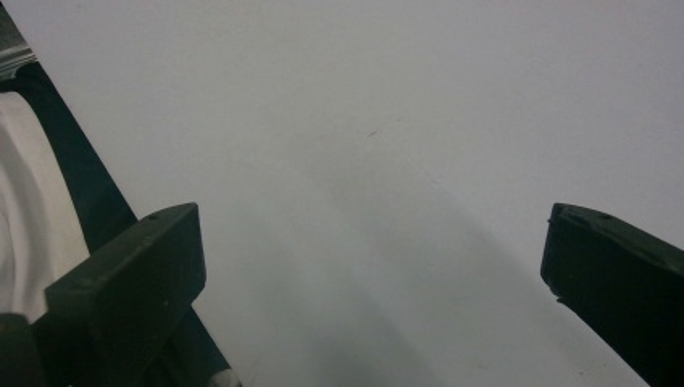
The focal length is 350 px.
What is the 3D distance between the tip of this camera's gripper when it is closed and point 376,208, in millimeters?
57

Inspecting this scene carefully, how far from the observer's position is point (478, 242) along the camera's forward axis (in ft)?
0.53

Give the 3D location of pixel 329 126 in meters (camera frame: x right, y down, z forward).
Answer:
(-0.006, -0.036, 0.193)

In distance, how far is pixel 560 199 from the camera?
0.18 m

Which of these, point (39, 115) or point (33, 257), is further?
point (39, 115)

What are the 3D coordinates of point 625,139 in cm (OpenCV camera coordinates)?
(16.1, -3.0, 19.7)

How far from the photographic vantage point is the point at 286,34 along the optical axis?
0.760 ft

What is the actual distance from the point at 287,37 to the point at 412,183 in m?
0.13

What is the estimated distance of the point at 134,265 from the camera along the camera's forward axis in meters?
0.06

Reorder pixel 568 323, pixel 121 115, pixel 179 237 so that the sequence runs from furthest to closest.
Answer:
1. pixel 121 115
2. pixel 568 323
3. pixel 179 237

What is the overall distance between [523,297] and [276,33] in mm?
211

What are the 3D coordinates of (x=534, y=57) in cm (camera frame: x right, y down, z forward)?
(12.8, -9.0, 23.0)

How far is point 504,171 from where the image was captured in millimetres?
182

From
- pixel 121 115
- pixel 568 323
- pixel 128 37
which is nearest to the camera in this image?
pixel 568 323

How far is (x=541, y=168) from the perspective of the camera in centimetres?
18.4

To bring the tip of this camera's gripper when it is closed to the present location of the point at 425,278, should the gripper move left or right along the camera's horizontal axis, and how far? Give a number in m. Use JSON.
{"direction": "right", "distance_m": 0.028}

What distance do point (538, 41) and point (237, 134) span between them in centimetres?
21.0

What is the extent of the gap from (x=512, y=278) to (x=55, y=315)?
0.16 metres

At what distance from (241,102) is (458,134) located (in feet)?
0.41

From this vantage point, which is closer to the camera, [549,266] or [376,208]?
[549,266]

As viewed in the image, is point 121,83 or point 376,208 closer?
point 376,208

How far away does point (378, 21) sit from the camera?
0.797 ft

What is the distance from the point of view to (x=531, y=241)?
164 millimetres

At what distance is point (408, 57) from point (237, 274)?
0.17 metres

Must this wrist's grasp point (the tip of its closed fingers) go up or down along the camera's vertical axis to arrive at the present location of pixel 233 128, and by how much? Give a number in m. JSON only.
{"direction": "up", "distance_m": 0.042}

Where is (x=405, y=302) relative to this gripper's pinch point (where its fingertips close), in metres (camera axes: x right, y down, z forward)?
(0.018, 0.039, 0.035)

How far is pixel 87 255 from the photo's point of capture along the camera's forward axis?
0.527 ft
